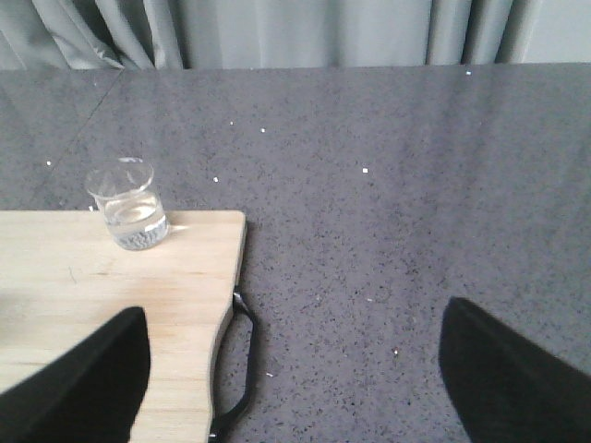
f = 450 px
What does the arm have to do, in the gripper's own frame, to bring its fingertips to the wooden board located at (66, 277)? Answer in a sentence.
The gripper should go 175 mm left, 99 mm down and 214 mm forward.
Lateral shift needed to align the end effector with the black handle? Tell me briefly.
44 mm left or so.
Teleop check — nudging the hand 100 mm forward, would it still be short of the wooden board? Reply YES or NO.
YES.
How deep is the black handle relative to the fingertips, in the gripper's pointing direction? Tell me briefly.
110 mm in the pointing direction.
